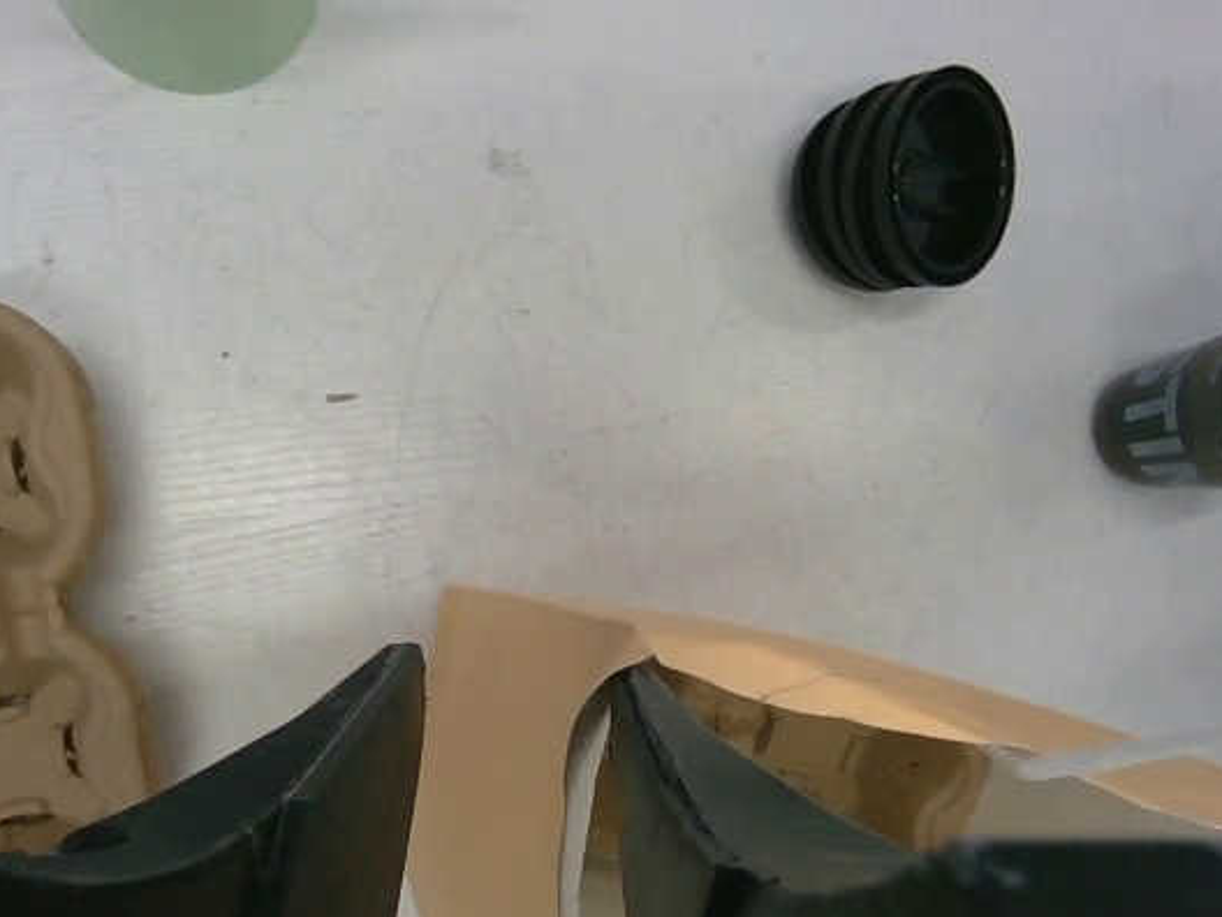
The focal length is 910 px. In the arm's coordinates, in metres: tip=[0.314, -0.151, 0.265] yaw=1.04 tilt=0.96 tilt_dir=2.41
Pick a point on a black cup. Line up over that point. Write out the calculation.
Black cup: at (1193, 417)
Spot straight below the gripper: (381, 628)
Gap right in the picture ≈ 0.367 m
Gap up in the picture ≈ 0.100 m
Picture right, in the arm's axes = (cos(yaw), sin(yaw)) = (cos(1.04), sin(1.04)) = (0.506, 0.862)
Picture up, in the arm's axes = (-sin(yaw), cos(yaw)) = (-0.862, 0.506)
Move = gap right × picture right + gap up × picture up = 0.367 × (0.506, 0.862) + 0.100 × (-0.862, 0.506) = (0.100, 0.367) m
Target = tip + move = (0.314, -0.151) + (0.100, 0.367) = (0.414, 0.216) m
Distance to move = √(0.100² + 0.367²) = 0.380 m
Lined up before the move (within 0.02 m)? 0.380 ≥ 0.02, so no
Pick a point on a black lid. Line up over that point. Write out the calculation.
Black lid: at (906, 172)
Spot straight below the gripper: (381, 628)
Gap right in the picture ≈ 0.222 m
Gap up in the picture ≈ 0.205 m
Picture right, in the arm's axes = (cos(yaw), sin(yaw)) = (cos(1.04), sin(1.04)) = (0.506, 0.862)
Picture up, in the arm's axes = (-sin(yaw), cos(yaw)) = (-0.862, 0.506)
Move = gap right × picture right + gap up × picture up = 0.222 × (0.506, 0.862) + 0.205 × (-0.862, 0.506) = (-0.064, 0.295) m
Target = tip + move = (0.314, -0.151) + (-0.064, 0.295) = (0.250, 0.144) m
Distance to move = √((-0.064)² + 0.295²) = 0.302 m
Lined up before the move (within 0.02 m)? 0.302 ≥ 0.02, so no
